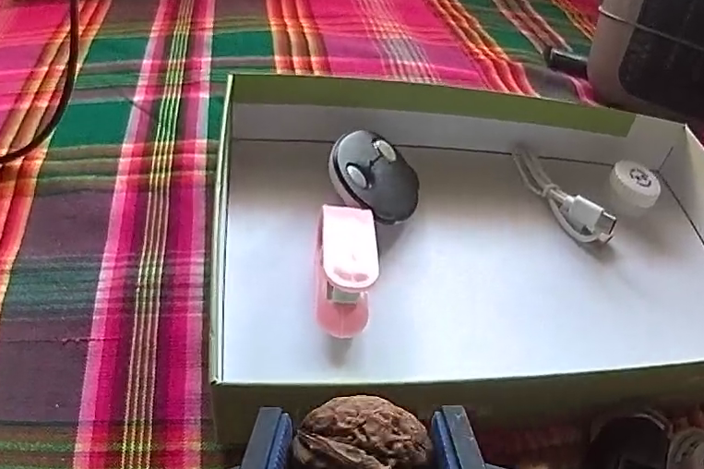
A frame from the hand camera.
Query: how long the pink clip near column 346, row 232 is? [inches]
Result: roughly 1.8 in
Query: For my depth test, please say which of the walnut near column 361, row 457 and the pink clip near column 346, row 232 is the farther object.
Result: the pink clip
Query: Edge to edge, how wide is the pink clip near column 346, row 232? [inches]
Result: roughly 0.8 in
